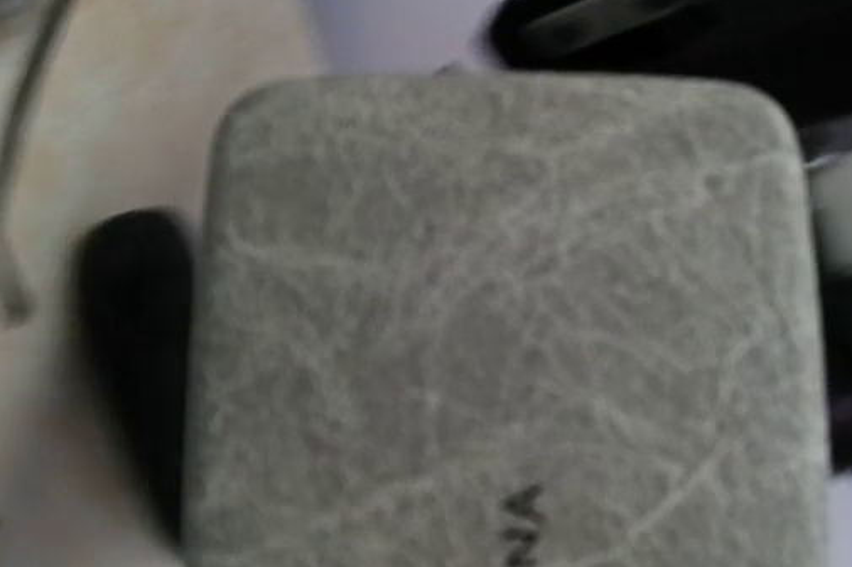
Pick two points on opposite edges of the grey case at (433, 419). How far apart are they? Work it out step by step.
Physical span ≈ 6.3 cm
Endpoints: (191, 419), (822, 419)
Apparent span = 822 - 191 = 631 px
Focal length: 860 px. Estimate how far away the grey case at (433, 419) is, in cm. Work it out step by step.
Depth = focal length * physical span / apparent span = 860 * 6.3 / 631 = 8.6 cm
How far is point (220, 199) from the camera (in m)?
0.085
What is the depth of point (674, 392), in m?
0.082
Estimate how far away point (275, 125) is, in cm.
8.6
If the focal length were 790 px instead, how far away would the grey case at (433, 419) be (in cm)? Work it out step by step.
Depth = focal length * physical span / apparent span = 790 * 6.3 / 631 = 7.9 cm
